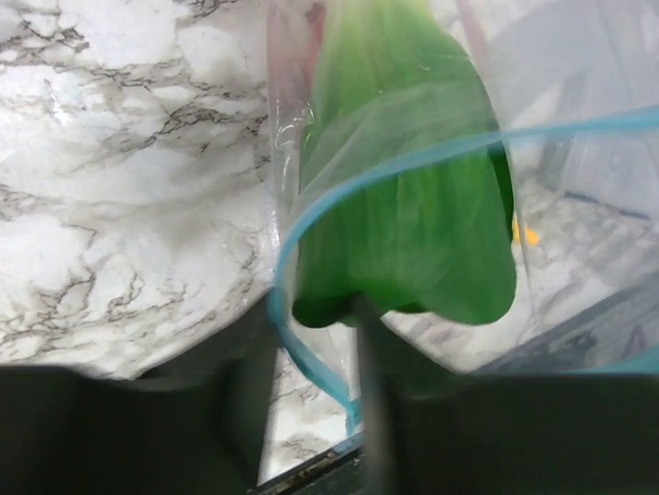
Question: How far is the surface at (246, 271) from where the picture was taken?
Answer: About 294 mm

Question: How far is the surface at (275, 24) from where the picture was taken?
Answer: About 259 mm

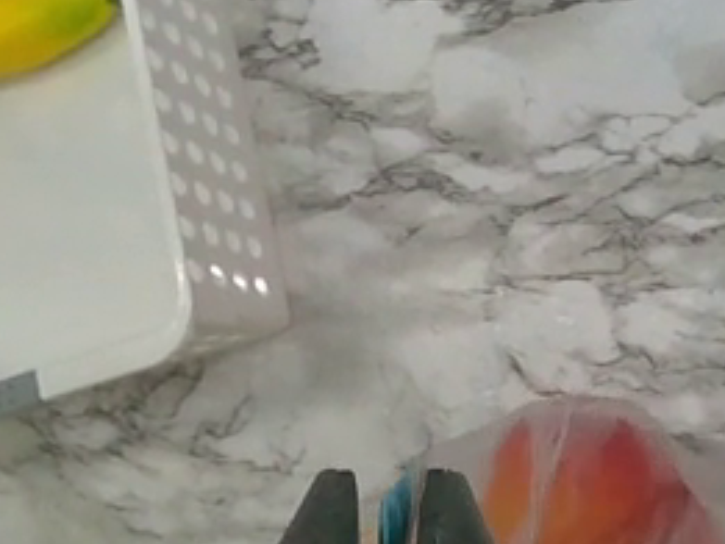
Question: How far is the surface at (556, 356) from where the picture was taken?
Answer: About 378 mm

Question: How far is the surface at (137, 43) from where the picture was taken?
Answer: About 364 mm

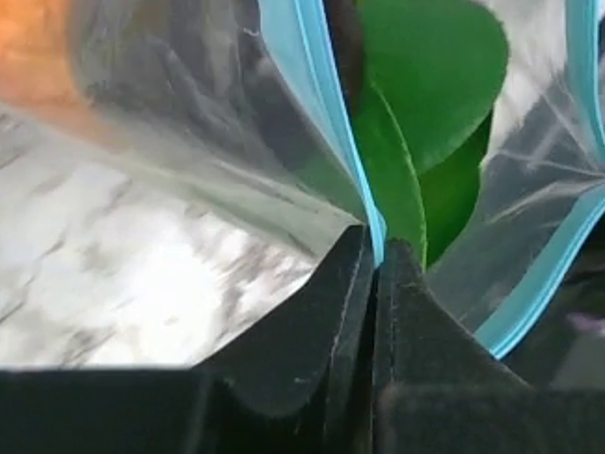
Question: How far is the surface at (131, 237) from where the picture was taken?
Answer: About 401 mm

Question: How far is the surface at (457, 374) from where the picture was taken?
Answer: About 78 mm

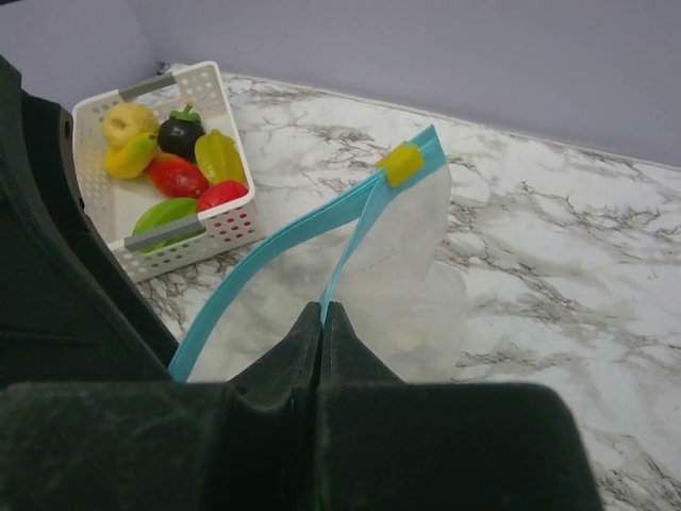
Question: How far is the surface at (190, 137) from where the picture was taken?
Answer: About 559 mm

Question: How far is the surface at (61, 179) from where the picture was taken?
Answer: About 160 mm

